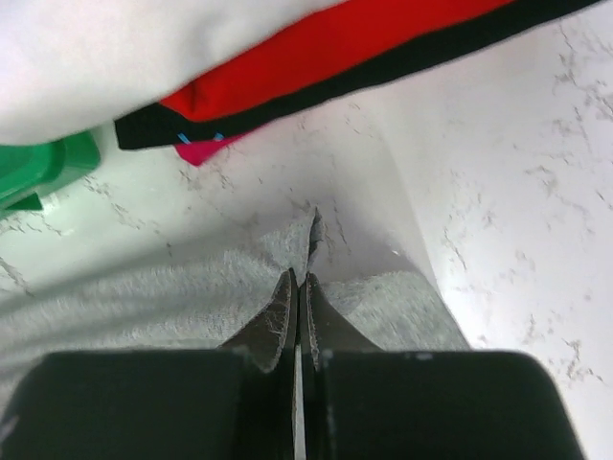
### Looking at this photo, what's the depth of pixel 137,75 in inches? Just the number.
5.5

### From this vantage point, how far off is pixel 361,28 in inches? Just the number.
5.9

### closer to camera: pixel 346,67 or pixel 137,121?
pixel 346,67

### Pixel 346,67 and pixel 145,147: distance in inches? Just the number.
4.8

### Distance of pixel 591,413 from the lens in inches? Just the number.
9.1

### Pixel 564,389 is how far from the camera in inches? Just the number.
9.1

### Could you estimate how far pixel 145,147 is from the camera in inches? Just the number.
8.3

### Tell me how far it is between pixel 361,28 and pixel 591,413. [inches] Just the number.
10.3

